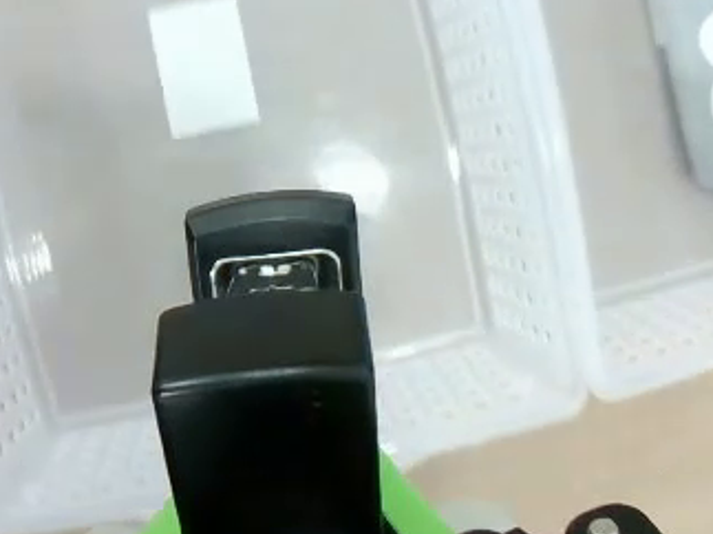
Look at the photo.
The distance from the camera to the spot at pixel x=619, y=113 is 326 mm.
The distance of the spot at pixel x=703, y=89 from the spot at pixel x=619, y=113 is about 38 mm.
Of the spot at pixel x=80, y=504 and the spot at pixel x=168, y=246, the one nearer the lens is the spot at pixel x=80, y=504.
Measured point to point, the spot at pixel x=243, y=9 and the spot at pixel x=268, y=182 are 69 mm apart.
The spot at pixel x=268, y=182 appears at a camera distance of 311 mm.
